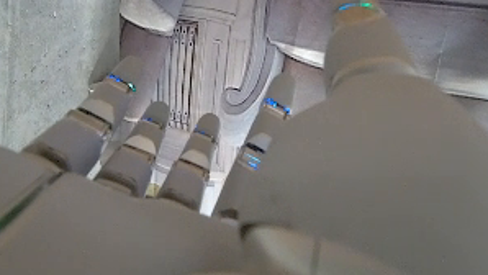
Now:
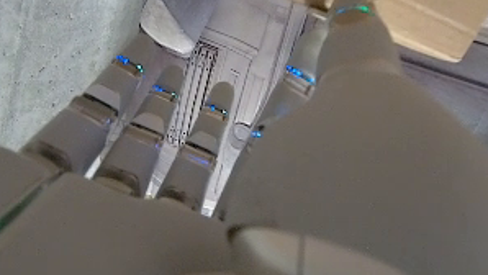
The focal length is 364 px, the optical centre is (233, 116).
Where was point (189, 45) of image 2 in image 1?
[170, 22]
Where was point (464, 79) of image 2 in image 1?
[424, 1]
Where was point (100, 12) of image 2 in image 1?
[80, 10]
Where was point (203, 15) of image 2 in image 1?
out of view
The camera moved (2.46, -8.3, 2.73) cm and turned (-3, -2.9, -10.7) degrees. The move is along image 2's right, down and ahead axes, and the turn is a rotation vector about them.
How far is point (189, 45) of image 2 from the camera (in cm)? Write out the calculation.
Match in image 1: (170, 22)
Lens distortion: small, but non-square pixels can throw off triangulation
Depth ≈ 55.0 cm
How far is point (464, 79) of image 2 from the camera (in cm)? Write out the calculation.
Match in image 1: (424, 1)
Lens distortion: small, but non-square pixels can throw off triangulation
Depth ≈ 50.5 cm
